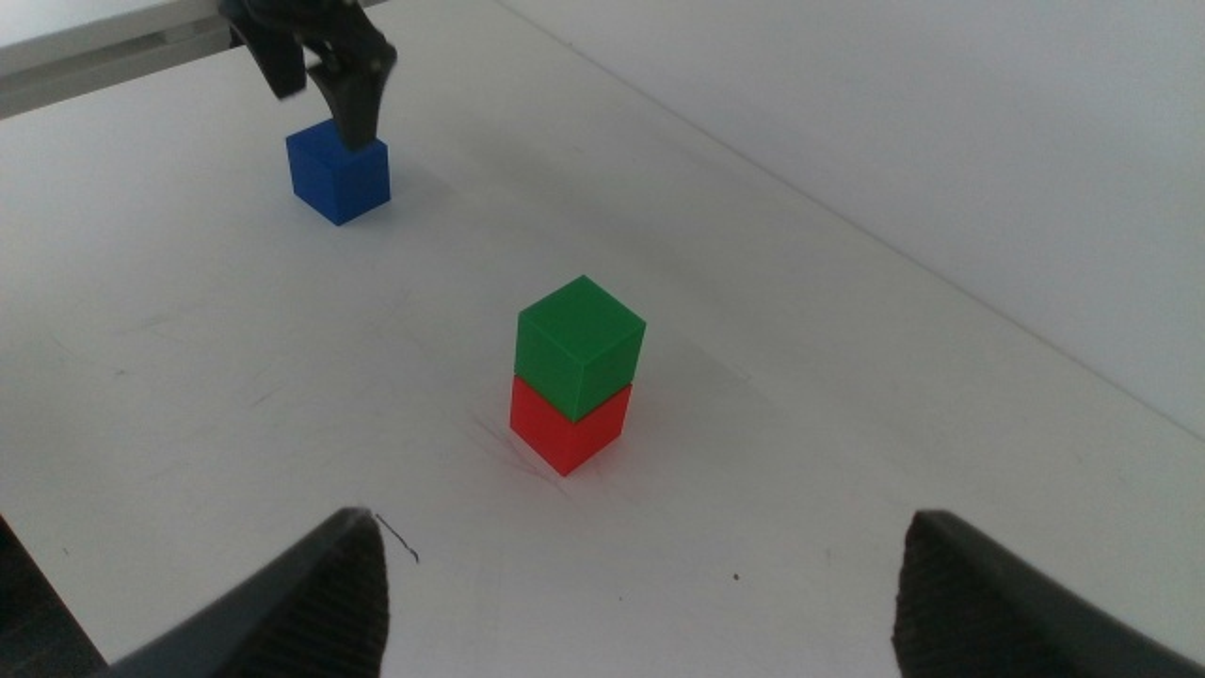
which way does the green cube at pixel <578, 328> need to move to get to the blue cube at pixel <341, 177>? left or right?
left

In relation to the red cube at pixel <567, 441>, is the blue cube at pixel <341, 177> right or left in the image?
left

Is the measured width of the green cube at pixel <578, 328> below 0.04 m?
Nope

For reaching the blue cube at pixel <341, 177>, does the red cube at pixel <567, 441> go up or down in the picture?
up

